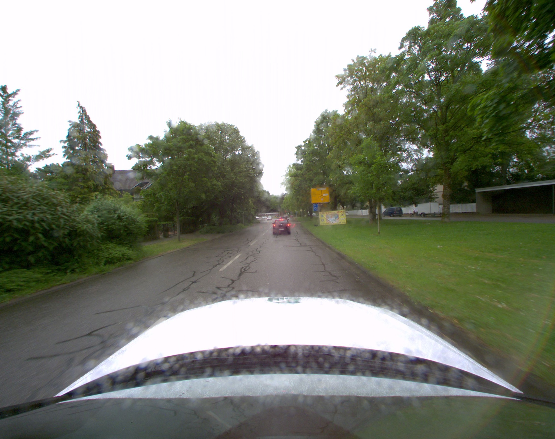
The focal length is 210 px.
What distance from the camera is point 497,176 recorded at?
90.4ft

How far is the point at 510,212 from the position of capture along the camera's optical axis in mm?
25720

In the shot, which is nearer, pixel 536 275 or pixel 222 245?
pixel 536 275

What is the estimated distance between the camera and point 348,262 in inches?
282

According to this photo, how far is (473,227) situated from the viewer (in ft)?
40.4

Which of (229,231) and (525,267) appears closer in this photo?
(525,267)

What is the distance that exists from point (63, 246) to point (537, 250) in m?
14.3

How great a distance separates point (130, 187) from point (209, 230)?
20019 mm

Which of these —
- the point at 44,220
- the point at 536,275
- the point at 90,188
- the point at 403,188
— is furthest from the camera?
the point at 403,188

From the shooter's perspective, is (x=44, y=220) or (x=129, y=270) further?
(x=129, y=270)

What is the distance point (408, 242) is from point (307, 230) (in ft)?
49.1

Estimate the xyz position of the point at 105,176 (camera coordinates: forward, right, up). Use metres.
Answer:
(19.13, -16.25, 3.79)

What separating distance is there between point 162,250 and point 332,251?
29.9ft

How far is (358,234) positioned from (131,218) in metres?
12.5

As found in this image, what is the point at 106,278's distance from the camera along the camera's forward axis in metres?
6.98

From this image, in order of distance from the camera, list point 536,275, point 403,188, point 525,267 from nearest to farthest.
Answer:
1. point 536,275
2. point 525,267
3. point 403,188

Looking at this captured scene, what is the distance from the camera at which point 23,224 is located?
514 centimetres

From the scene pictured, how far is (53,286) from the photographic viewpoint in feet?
18.0

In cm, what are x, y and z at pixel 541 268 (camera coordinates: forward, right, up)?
(449, 563, -106)

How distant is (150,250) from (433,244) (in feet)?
43.9

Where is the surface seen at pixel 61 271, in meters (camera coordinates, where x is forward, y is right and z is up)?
(6.34, -6.73, -1.61)

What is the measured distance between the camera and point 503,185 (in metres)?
27.0

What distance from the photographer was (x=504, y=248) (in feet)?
22.0
